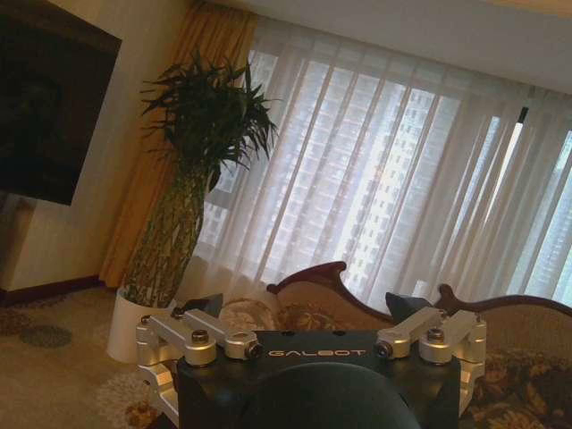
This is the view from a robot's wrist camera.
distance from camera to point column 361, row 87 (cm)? 246.0 cm
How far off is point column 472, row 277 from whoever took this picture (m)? 2.328 m
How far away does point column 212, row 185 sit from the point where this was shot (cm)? 208.2 cm
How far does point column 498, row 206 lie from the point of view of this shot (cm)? 231.4 cm
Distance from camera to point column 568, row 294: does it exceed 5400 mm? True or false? False
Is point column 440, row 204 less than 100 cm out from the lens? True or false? False
